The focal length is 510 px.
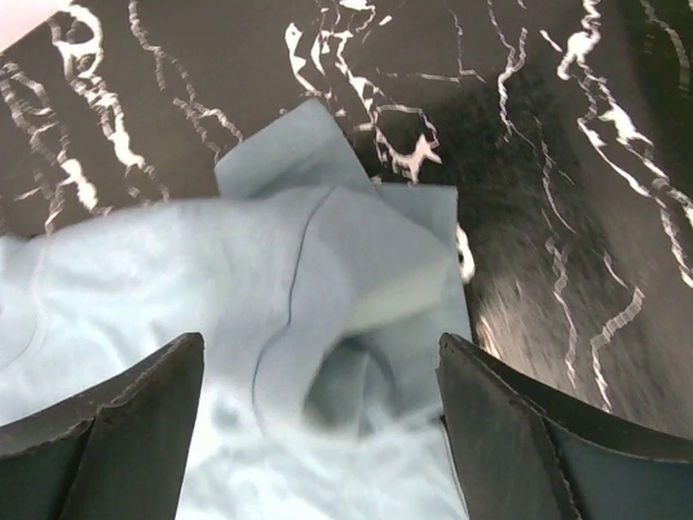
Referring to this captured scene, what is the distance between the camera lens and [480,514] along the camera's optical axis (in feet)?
0.364

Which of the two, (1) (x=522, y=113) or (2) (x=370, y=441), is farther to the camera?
(2) (x=370, y=441)

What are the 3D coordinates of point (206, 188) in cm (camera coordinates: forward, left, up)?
(26.1, 7.3, 3.7)

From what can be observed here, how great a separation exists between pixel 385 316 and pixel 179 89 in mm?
155

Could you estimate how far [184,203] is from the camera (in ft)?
0.799

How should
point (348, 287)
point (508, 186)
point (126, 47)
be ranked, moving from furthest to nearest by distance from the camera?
point (126, 47)
point (508, 186)
point (348, 287)

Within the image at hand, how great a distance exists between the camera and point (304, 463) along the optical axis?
0.267 meters

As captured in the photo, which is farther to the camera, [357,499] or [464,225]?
[357,499]

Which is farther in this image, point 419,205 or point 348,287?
point 419,205

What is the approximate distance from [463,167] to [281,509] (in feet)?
0.670

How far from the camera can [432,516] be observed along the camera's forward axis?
26.0 cm

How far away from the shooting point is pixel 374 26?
0.788 feet

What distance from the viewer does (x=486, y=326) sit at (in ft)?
0.811

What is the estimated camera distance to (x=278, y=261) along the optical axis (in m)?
0.233

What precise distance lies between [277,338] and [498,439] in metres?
0.147

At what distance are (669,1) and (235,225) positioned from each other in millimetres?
209

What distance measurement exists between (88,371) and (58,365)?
19 millimetres

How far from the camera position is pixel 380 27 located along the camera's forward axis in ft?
0.787

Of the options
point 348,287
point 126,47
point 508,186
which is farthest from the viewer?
point 126,47

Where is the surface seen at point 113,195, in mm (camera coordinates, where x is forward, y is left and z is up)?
(269, 126, 35)

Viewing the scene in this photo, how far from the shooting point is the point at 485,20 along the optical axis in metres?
0.233

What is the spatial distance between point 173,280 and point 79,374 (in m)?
0.086

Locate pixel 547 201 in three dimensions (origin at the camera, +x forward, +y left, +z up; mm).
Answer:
(237, -92, 27)
